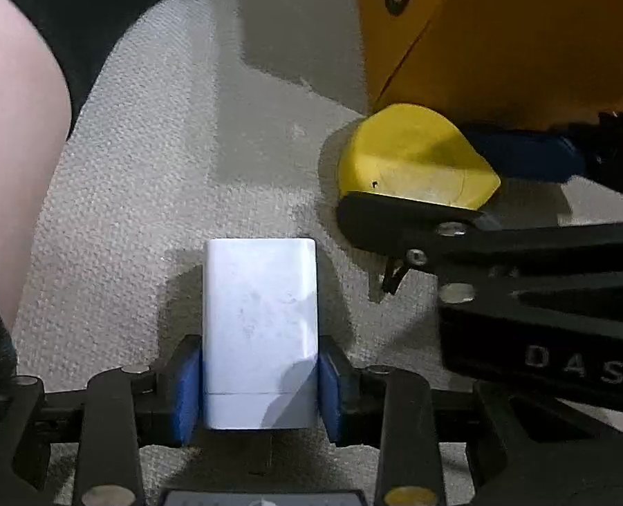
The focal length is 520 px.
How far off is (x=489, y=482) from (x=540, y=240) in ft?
0.244

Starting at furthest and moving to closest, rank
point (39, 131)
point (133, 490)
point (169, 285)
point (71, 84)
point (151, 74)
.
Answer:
1. point (151, 74)
2. point (169, 285)
3. point (71, 84)
4. point (39, 131)
5. point (133, 490)

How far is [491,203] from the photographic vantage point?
0.669 ft

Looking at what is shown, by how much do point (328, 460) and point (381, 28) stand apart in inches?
6.41

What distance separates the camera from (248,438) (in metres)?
0.154

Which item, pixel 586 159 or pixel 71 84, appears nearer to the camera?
pixel 71 84

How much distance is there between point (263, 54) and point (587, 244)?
0.502ft

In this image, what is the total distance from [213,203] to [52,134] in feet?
0.210

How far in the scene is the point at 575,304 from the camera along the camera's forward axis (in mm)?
101

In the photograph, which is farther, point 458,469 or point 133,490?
point 458,469

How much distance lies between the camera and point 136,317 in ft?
0.534

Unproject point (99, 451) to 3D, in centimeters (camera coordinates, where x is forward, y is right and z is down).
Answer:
(7.0, -3.2, 3.1)

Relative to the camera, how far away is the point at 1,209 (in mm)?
105

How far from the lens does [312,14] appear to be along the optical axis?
0.723 feet

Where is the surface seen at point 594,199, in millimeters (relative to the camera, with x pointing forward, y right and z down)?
(226, 140, -24)

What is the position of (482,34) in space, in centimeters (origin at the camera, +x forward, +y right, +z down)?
(15.5, 5.9, -7.2)

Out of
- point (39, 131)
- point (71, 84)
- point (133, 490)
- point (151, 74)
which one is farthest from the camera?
point (151, 74)

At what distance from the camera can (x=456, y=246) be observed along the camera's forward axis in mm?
137

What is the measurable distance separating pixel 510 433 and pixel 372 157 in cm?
11.7

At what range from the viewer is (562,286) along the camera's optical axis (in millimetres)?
104

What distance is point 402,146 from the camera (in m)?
0.178

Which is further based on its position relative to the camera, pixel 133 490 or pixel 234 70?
pixel 234 70

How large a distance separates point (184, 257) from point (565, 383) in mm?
126
